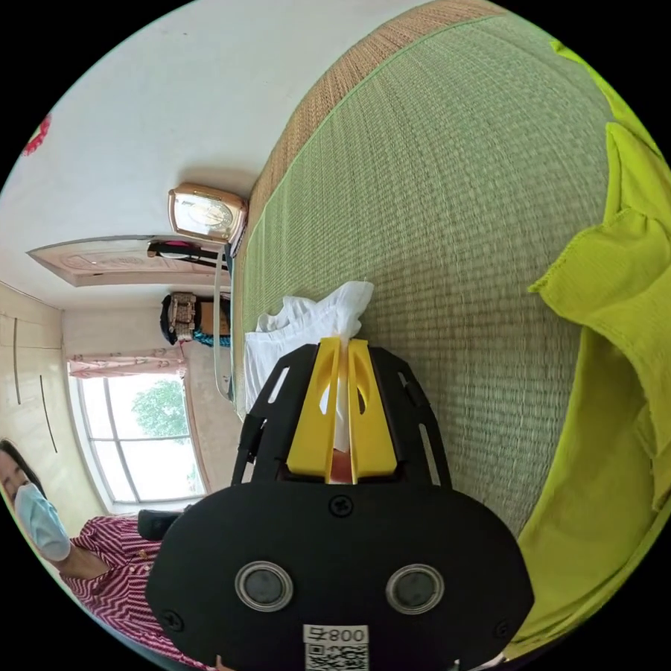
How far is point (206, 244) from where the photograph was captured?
3.842 ft

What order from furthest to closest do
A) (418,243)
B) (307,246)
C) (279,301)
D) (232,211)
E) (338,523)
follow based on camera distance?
(232,211) → (279,301) → (307,246) → (418,243) → (338,523)

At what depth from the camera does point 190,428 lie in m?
2.75

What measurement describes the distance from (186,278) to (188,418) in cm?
229.6

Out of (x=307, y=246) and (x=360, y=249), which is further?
(x=307, y=246)

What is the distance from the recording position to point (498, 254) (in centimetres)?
10.8

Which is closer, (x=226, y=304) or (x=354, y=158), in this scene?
(x=354, y=158)

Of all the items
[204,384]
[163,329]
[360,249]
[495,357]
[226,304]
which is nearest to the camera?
[495,357]

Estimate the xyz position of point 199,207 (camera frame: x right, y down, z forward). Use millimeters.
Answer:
(-654, -615, 771)

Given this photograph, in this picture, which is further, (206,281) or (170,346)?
(170,346)

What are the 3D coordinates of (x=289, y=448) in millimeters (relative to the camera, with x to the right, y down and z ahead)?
(-16, 38, 63)

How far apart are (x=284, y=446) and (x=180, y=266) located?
2318mm

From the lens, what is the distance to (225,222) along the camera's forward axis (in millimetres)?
929

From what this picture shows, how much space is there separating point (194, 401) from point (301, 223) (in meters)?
3.53

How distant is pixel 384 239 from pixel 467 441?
0.644 ft

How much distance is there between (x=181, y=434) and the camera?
2770 mm

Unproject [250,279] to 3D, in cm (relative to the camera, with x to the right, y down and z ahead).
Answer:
(-31.4, -20.7, 72.4)

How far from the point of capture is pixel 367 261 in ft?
0.72

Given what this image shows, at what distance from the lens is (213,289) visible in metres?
2.22

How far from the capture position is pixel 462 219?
0.13 m

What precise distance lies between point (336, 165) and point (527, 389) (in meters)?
0.37

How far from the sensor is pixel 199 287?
209.9 centimetres

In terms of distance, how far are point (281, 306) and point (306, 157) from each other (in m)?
0.33
